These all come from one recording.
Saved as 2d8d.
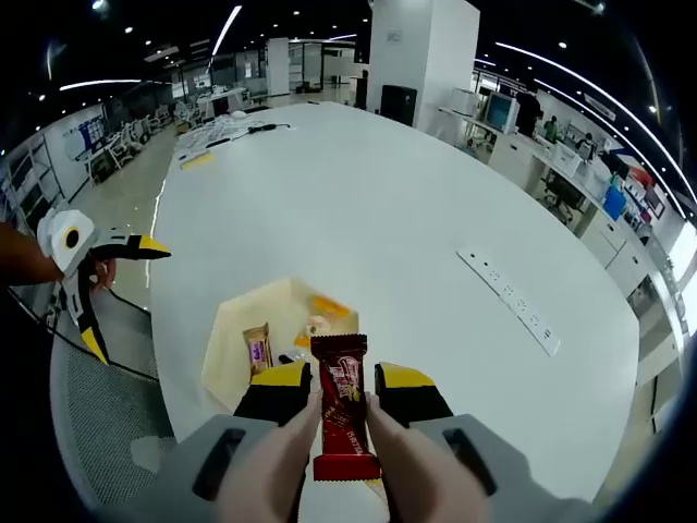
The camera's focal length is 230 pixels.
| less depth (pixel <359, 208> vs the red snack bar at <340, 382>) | red snack bar at <340, 382> |
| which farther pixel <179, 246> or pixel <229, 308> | pixel <179, 246> |
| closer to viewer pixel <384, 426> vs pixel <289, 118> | pixel <384, 426> |
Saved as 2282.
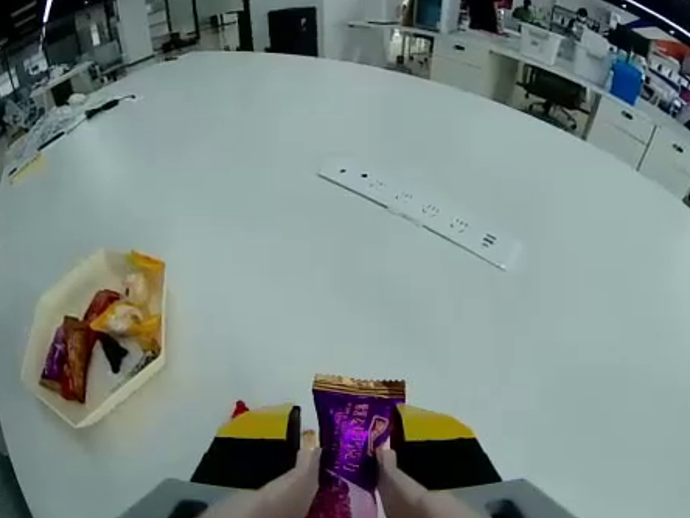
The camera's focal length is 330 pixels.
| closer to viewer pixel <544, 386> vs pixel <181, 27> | pixel <544, 386> |
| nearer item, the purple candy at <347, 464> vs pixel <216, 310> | purple candy at <347, 464> |
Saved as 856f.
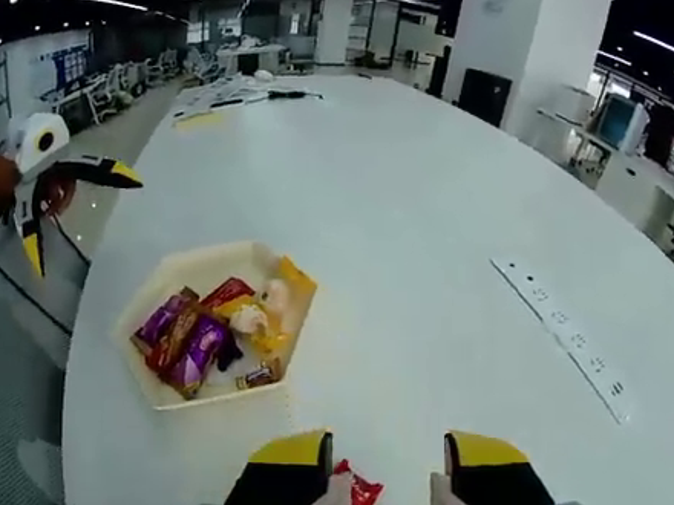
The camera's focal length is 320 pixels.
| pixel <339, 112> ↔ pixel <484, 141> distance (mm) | 461 |
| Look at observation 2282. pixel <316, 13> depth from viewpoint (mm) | 2193 |
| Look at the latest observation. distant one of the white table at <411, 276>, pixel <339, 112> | pixel <339, 112> |
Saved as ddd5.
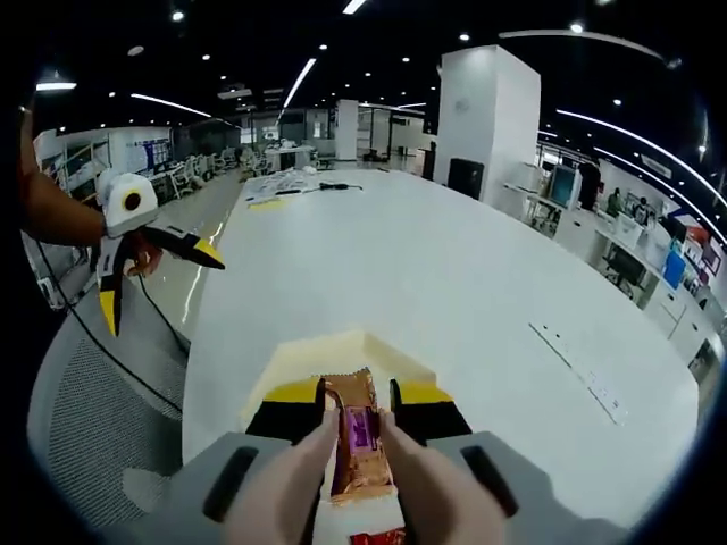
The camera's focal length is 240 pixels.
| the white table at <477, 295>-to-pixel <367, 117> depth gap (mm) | 5078 |
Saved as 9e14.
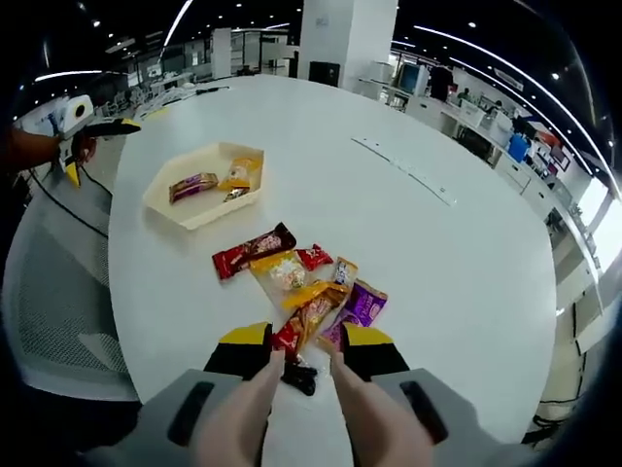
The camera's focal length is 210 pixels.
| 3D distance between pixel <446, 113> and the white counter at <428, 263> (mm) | 2201 |
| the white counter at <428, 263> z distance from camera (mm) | 246 |
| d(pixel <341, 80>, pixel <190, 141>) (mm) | 2687 |
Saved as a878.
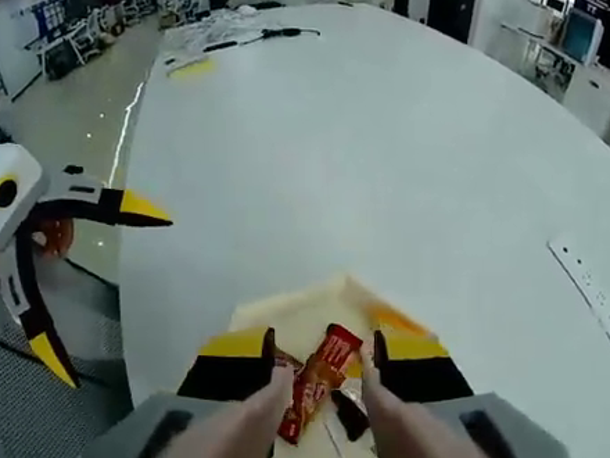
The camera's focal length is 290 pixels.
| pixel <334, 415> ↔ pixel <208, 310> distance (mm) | 172 |
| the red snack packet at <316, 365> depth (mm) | 247 |
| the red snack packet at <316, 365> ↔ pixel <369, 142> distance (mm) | 365 |
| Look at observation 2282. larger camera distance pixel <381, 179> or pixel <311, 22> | pixel <311, 22> |
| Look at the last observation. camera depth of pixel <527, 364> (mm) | 235 |
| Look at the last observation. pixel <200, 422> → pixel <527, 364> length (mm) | 347 |
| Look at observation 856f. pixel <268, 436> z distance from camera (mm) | 231 |
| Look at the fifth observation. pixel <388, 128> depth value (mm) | 586 |
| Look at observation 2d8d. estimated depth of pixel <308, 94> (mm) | 4961 |
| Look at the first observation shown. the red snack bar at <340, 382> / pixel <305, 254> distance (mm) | 313 |
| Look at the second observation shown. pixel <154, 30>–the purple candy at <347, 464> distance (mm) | 7343 |
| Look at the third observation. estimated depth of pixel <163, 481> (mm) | 188 |
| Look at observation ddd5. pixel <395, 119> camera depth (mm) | 5409 |
